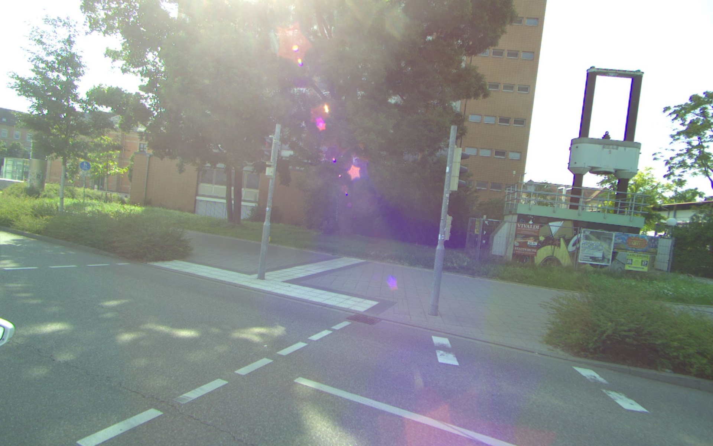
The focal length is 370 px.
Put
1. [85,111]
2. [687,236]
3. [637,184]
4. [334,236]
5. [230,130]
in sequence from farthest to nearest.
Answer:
[637,184] > [687,236] > [334,236] > [230,130] > [85,111]

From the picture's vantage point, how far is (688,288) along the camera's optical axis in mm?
12934

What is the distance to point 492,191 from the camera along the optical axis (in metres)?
41.6

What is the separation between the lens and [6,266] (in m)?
6.81

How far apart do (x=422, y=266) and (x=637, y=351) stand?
8.00m

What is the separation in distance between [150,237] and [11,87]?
6401mm

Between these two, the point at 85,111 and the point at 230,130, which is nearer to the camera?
the point at 85,111

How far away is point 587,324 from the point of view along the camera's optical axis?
5.62 meters

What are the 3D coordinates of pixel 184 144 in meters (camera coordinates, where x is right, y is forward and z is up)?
(-8.97, 18.88, 4.42)

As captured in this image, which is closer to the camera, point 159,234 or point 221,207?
point 159,234

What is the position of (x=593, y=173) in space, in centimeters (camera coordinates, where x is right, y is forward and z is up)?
(1350, 2103, 331)

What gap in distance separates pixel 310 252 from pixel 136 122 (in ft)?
41.5

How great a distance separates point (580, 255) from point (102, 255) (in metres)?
15.5

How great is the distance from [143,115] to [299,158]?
7.55 metres

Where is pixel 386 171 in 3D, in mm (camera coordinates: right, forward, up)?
(1279, 16291, 2620)

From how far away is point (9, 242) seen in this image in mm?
9669

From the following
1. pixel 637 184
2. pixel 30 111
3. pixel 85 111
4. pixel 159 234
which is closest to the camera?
pixel 159 234

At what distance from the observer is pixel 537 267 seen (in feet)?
46.0

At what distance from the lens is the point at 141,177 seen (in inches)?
1294

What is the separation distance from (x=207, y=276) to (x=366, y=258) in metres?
6.79

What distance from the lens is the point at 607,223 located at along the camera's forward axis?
14.6m

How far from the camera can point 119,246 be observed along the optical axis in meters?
9.25

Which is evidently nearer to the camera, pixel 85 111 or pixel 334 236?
pixel 85 111
